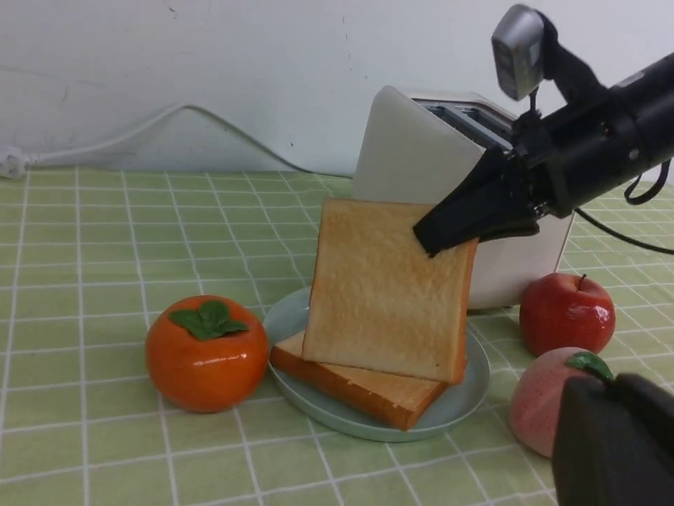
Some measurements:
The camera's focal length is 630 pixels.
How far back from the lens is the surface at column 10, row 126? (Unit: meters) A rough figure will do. Depth: 0.71 meters.
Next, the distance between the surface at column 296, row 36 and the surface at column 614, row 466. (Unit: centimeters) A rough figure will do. Straight line: 75 centimeters.
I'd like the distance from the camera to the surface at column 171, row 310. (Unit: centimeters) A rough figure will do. I'd say 43 centimeters.
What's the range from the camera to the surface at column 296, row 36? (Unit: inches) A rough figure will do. Looks like 30 inches.
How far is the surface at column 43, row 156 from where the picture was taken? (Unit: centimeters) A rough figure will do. Estimated at 73 centimeters.
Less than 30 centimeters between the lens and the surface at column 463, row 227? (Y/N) N
